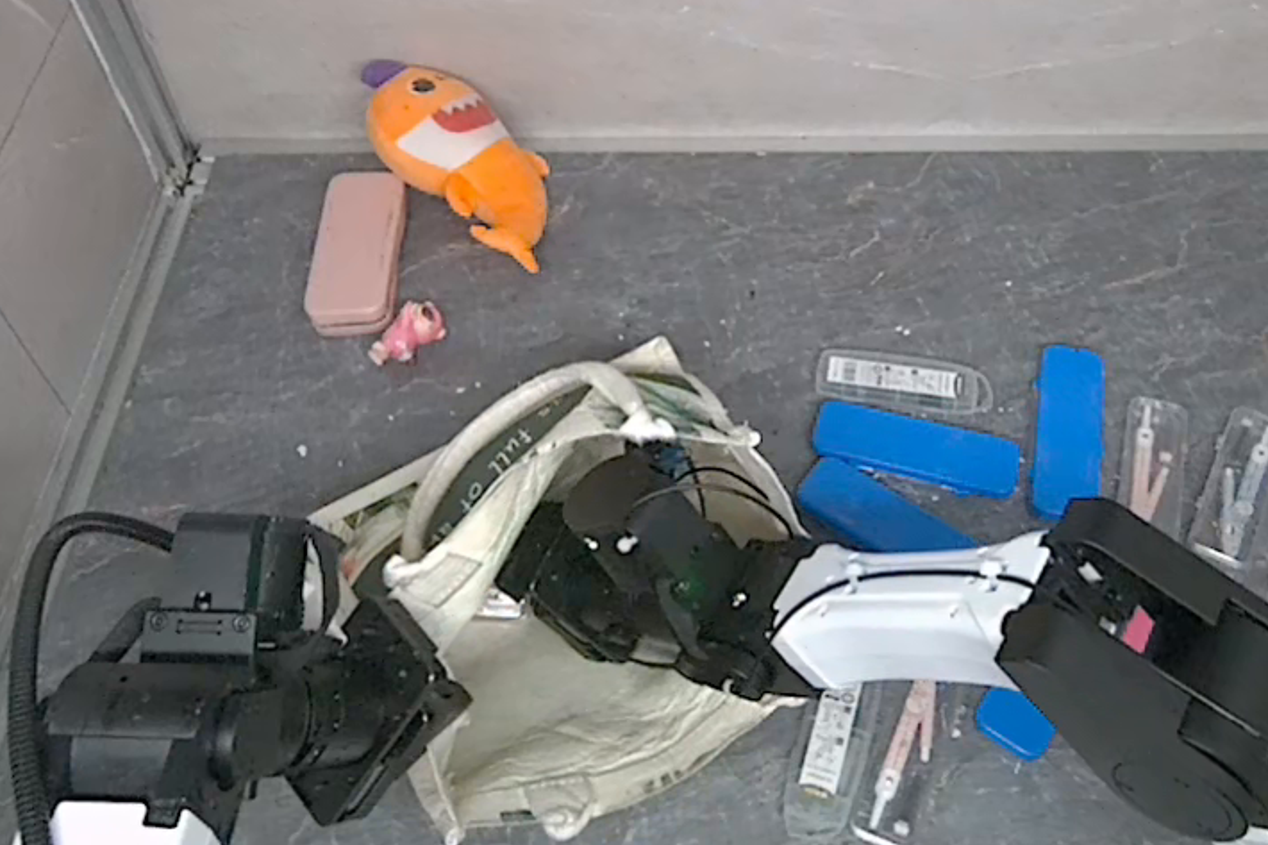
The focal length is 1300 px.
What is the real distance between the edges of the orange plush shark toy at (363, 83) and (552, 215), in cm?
21.2
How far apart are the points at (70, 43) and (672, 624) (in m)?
0.74
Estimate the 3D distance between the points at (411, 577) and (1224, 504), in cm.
60.8
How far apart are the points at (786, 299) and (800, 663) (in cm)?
46.9
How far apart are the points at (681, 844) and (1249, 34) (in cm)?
83.8
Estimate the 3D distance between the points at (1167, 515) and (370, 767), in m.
0.60
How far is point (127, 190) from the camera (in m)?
1.21
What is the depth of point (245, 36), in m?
1.17
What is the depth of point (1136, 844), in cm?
83.9
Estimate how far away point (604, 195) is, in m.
1.20
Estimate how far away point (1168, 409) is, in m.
1.04
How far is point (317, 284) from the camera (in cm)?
110.0
